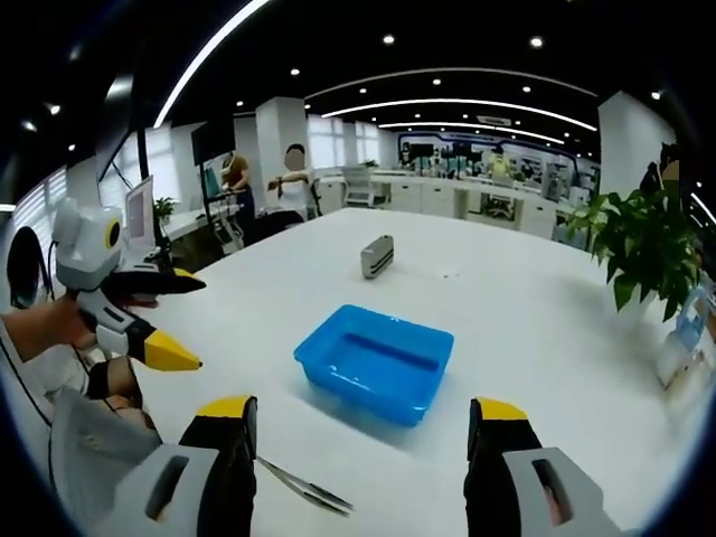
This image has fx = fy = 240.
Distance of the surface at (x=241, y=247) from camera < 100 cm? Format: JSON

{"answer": false}

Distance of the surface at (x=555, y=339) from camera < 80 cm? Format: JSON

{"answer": true}

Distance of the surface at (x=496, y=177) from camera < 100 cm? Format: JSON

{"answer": false}

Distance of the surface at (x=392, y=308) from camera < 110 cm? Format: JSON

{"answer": true}

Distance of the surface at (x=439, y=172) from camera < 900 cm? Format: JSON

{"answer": true}

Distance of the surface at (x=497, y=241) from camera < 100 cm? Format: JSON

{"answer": true}

